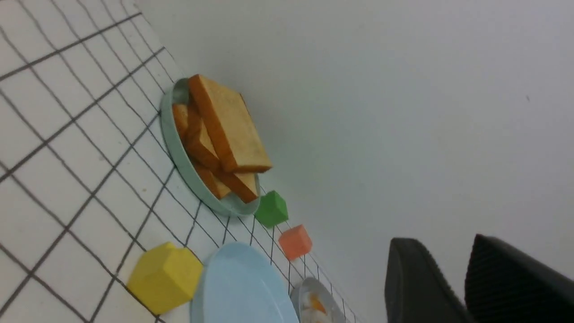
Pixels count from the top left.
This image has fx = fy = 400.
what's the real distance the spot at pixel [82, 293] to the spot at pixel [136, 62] approx. 0.292 m
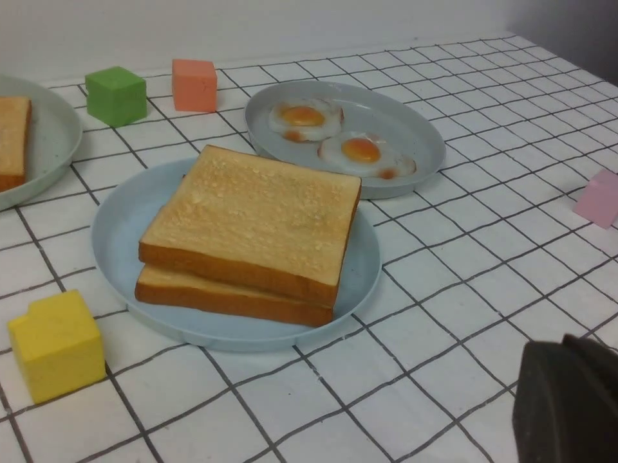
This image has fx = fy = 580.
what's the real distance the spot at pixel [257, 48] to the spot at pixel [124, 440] approx. 0.494 m
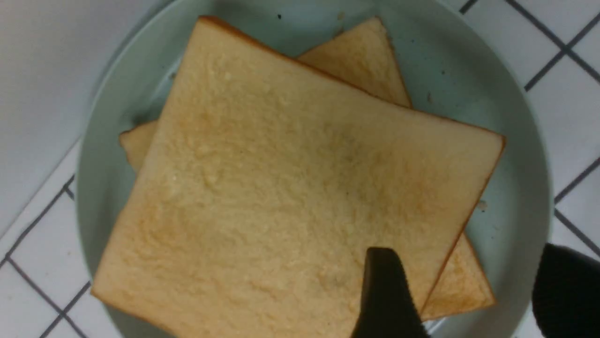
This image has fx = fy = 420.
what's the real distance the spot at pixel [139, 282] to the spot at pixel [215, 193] approx. 0.050 m
